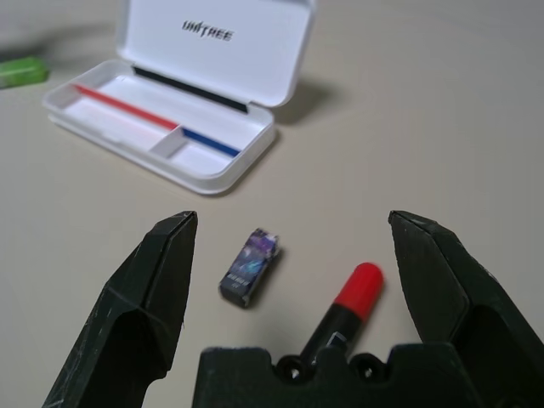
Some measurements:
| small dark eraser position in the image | (x=250, y=267) |
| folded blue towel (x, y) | Can't see any folded blue towel |
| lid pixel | (x=212, y=42) |
